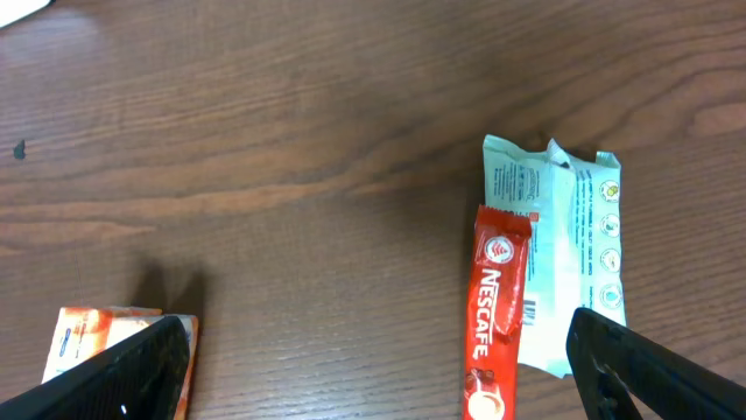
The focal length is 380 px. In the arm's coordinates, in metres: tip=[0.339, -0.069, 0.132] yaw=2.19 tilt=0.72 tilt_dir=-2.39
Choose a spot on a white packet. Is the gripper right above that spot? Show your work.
White packet: at (537, 182)
Where the gripper would land: (396, 330)
Offset right in the image: about 0.084 m
Offset up in the image: about 0.082 m
Image right, in the arm's axes = (cos(yaw), sin(yaw)) = (cos(2.19), sin(2.19)) = (-0.580, 0.814)
Image up, in the arm's axes = (-sin(yaw), cos(yaw)) = (-0.814, -0.580)
Move = offset right * image right + offset up * image up = 0.084 * (-0.580, 0.814) + 0.082 * (-0.814, -0.580) = (-0.115, 0.021) m
New position = tip + move = (0.339, -0.069) + (-0.115, 0.021) = (0.224, -0.048) m
Distance to move = sqrt((-0.115)^2 + 0.021^2) = 0.117 m
Lined up (within 0.02 m)? 0.117 >= 0.02, so no
